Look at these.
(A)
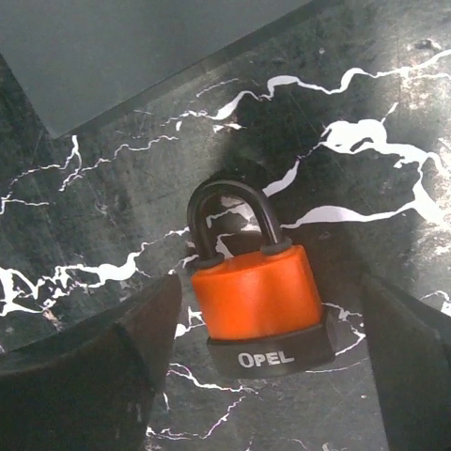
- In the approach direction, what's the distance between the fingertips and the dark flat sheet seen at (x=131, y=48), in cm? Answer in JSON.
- {"result_cm": 2.7}
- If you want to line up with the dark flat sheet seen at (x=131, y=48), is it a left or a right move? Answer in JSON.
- {"result": "left"}
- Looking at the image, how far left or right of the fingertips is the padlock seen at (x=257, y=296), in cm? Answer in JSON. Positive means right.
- {"right_cm": -0.4}
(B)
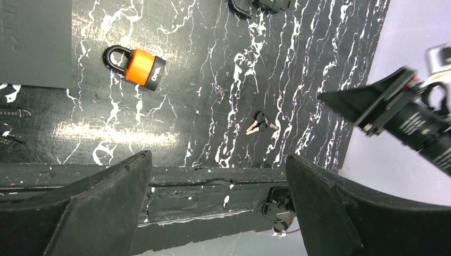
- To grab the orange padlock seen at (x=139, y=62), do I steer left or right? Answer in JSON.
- {"result": "left"}
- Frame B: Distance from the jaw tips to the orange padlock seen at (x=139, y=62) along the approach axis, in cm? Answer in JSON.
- {"result_cm": 17.5}
